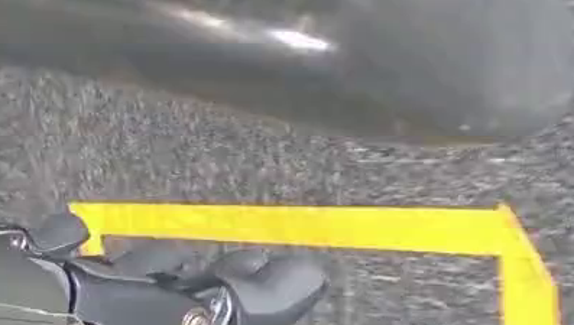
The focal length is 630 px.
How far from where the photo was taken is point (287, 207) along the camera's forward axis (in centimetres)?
66.0

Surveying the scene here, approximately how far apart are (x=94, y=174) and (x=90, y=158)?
0.067ft

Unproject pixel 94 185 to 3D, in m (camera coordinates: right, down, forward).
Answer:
(-0.237, 0.030, 0.753)

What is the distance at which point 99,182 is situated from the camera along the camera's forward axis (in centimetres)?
74.9

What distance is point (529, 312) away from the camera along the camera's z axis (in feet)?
2.017

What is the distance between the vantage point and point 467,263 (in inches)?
24.57

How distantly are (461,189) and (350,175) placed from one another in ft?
0.324

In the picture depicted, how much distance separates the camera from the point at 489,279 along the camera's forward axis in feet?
2.035

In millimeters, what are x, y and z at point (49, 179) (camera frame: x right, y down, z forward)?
(-307, 25, 781)

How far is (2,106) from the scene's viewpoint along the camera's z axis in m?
0.795

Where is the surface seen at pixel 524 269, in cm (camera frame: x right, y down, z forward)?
(20.1, 9.1, 61.0)

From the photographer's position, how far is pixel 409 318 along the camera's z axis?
0.647m

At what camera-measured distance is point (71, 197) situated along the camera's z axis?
0.774 metres

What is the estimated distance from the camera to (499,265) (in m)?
0.616
